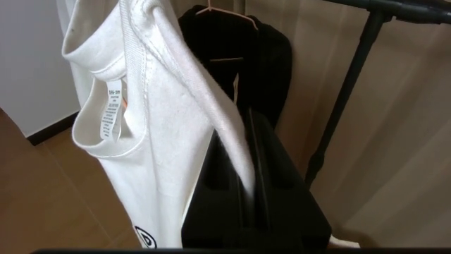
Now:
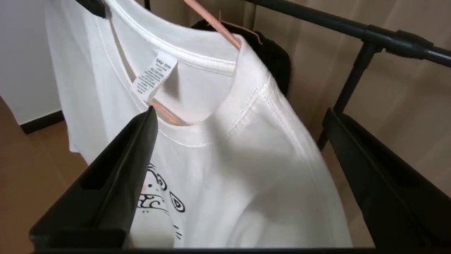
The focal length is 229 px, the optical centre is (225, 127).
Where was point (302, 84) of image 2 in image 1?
[305, 67]
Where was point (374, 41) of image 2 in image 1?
[382, 8]
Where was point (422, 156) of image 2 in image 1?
[441, 131]
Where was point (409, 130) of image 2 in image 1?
[425, 105]
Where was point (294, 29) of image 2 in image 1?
[292, 10]
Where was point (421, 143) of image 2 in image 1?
[439, 117]
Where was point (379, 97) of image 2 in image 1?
[389, 72]
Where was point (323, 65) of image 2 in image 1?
[326, 44]
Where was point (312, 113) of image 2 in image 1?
[318, 96]
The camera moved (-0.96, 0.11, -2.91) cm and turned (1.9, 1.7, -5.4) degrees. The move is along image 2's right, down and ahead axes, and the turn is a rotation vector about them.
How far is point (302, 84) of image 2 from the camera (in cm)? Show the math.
Same point in image 1: (305, 67)
Lens distortion: small
With the camera's turn undone = (305, 67) rotated by (-1.9, -1.7, 5.4) degrees = (302, 83)
Disparity in y = 83 - 84 = -1 px, too small to triangulate
Estimated depth: about 87.8 cm
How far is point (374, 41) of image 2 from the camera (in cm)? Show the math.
Same point in image 1: (382, 8)
Lens distortion: small
With the camera's turn undone = (382, 8) rotated by (-1.9, -1.7, 5.4) degrees = (380, 34)
Disparity in y = 34 - 41 = -7 px, too small to triangulate
Estimated depth: about 41.3 cm
